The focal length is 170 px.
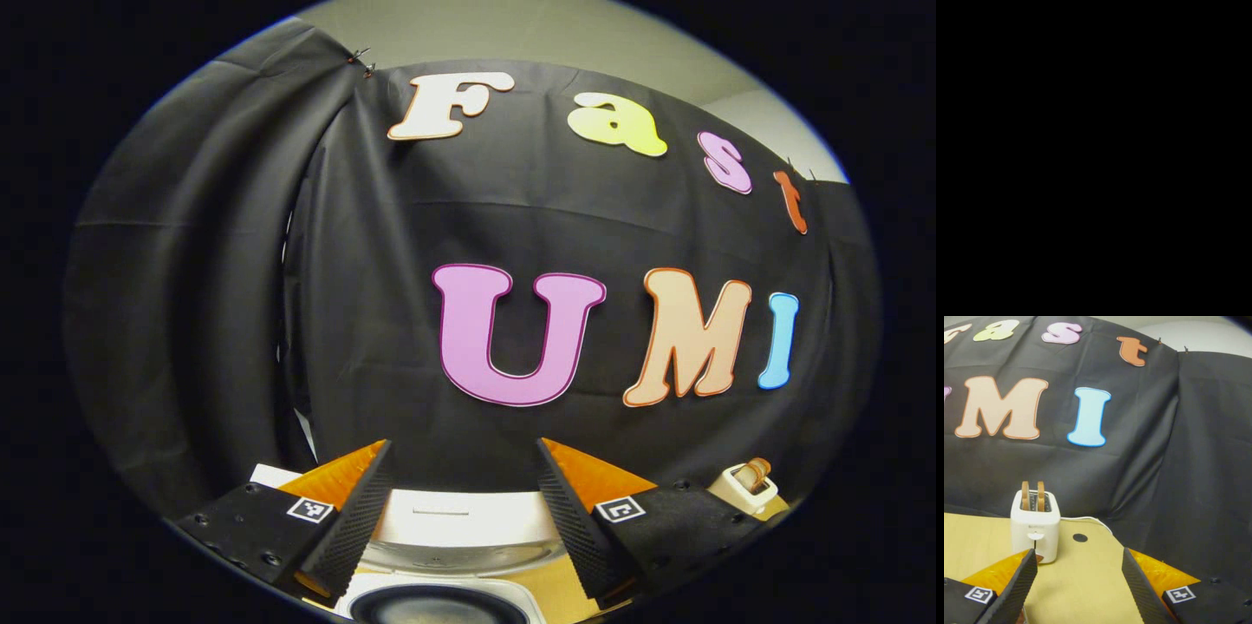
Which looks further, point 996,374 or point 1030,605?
point 996,374

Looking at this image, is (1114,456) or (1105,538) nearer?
(1105,538)

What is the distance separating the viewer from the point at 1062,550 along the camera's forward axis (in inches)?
18.03

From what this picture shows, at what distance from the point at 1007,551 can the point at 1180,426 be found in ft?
3.08

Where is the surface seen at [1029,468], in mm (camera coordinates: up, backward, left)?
(13, -674, 286)

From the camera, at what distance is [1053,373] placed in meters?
0.63

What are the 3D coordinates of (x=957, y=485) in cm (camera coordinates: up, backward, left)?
(-6.1, -55.3, 61.1)

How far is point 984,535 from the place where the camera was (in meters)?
0.42

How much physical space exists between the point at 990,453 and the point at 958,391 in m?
0.38

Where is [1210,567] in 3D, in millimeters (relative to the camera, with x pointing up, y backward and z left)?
(-436, -472, -490)

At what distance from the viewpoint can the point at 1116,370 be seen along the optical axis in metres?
0.74

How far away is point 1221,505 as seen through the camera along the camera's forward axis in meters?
0.53

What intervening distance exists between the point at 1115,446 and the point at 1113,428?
9.2cm

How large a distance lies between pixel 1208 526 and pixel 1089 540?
0.49m

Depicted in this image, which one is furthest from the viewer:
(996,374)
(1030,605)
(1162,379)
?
(1162,379)

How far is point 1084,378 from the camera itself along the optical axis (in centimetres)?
69.1

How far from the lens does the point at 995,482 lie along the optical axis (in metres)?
0.63

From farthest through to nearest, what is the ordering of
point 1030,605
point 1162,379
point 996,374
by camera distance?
point 1162,379 → point 996,374 → point 1030,605

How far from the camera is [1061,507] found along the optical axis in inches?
28.30

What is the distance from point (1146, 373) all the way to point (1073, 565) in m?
1.07

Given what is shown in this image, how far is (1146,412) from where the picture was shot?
0.78m

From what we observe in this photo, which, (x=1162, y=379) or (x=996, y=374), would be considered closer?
(x=996, y=374)

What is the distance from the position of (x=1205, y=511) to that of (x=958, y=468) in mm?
1065
